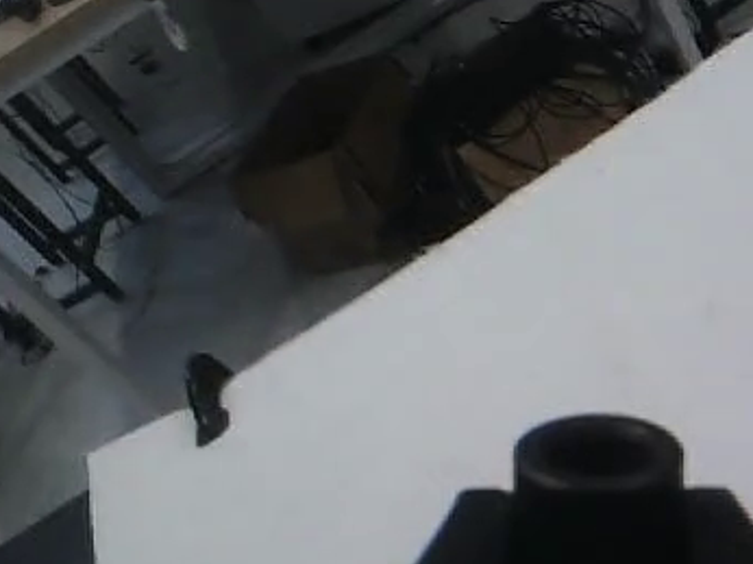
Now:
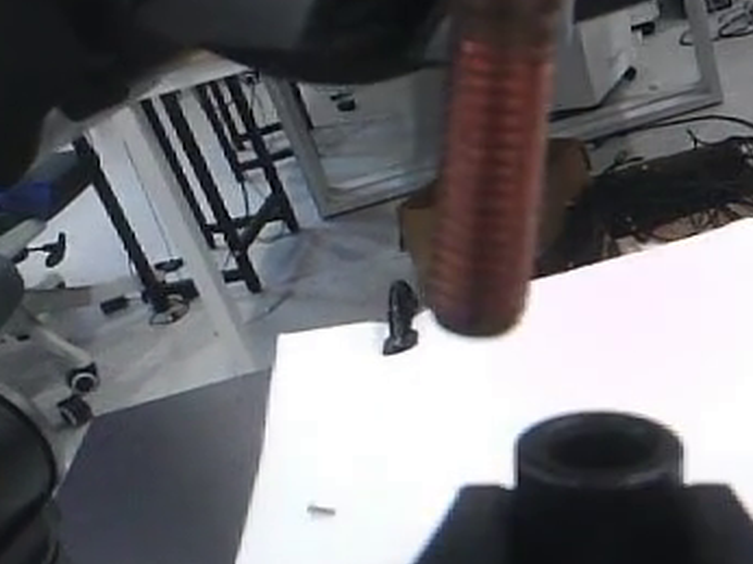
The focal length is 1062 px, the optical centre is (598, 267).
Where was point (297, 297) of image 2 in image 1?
[163, 292]
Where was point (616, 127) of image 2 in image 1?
[428, 17]
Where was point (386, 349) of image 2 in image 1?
[200, 439]
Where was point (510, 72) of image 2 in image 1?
moved
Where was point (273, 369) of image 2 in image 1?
[90, 491]
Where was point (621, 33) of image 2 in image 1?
out of view
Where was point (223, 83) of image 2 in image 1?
[3, 94]
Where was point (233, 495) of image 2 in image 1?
out of view
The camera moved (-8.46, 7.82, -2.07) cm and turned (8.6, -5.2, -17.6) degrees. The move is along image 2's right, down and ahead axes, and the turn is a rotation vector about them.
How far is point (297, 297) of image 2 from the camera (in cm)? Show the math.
Same point in image 1: (163, 292)
Lens distortion: small
Corrected for the turn = (163, 292) rotated by (-8.6, 5.2, 17.6) degrees = (257, 332)
Shift in x = 257 - 297 = -40 px
Pixels from centre = 257 - 598 = -341 px
Depth = (focal length * move right - pixels from centre * move ahead) / shift = (1062 * (-8.46) - (-341) * (-2.07)) / (-40) = (-8984.52 - 705.87) / (-40) = -9690.39 / (-40) = 242.3 cm
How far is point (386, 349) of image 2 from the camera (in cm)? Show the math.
Same point in image 1: (200, 439)
Lens distortion: small
Corrected for the turn = (200, 439) rotated by (-8.6, 5.2, 17.6) degrees = (239, 482)
Shift in x = 239 - 386 = -147 px
Pixels from centre = 239 - 598 = -359 px
Depth = (focal length * move right - pixels from centre * move ahead) / shift = (1062 * (-8.46) - (-359) * (-2.07)) / (-147) = (-8984.52 - 743.13) / (-147) = -9727.65 / (-147) = 66.2 cm
